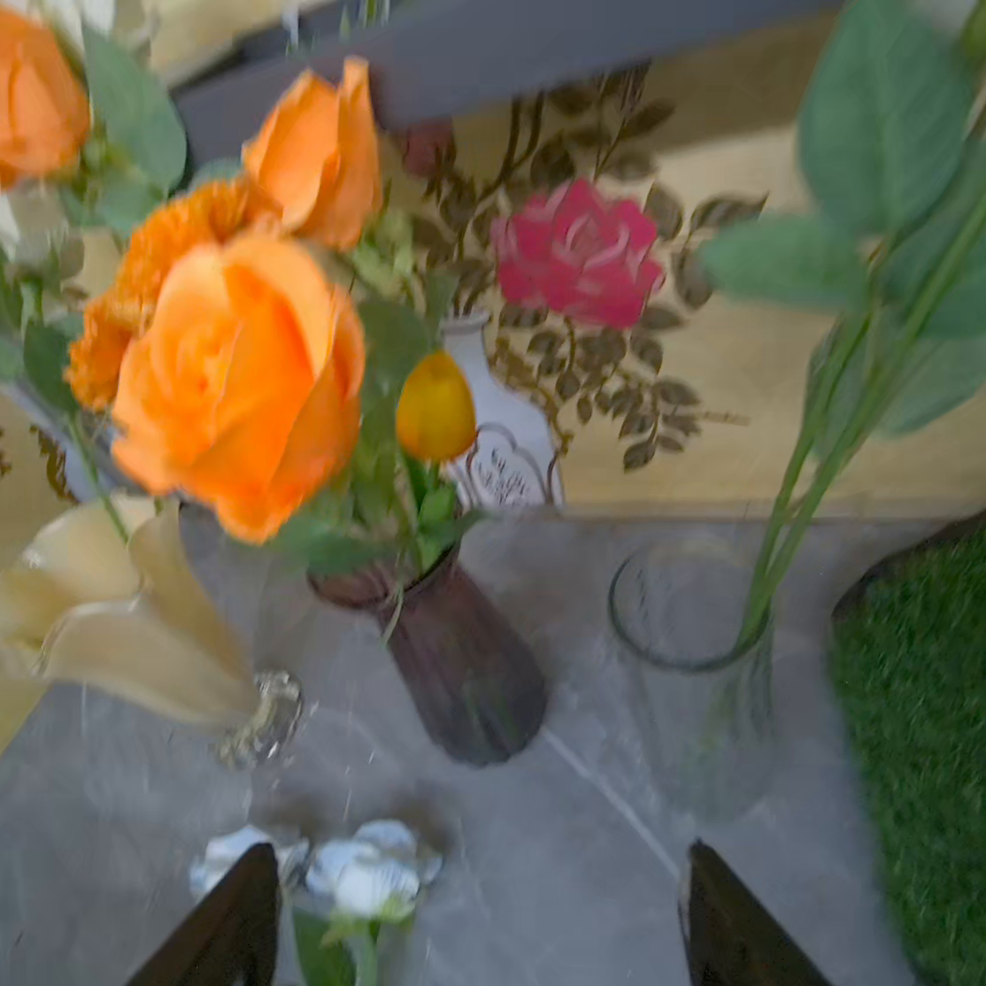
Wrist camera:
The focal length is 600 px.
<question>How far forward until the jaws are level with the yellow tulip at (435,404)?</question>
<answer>17.5 cm</answer>
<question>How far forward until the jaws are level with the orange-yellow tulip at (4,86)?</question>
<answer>25.8 cm</answer>
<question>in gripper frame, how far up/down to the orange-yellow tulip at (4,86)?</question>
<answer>Up 13.6 cm</answer>
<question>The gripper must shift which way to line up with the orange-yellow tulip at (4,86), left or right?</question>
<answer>Left</answer>
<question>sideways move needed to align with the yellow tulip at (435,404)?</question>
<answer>Left 1.5 cm</answer>
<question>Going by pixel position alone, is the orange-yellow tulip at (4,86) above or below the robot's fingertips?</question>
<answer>Above</answer>
